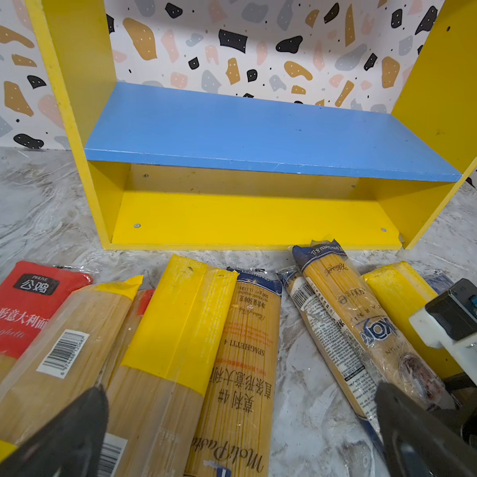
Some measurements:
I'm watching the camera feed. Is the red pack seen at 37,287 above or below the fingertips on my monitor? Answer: Above
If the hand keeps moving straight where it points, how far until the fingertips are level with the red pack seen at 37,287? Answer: 0.188 m
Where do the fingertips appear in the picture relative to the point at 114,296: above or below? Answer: Below
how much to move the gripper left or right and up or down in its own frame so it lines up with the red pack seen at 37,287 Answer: Left by 0.223 m, down by 0.078 m
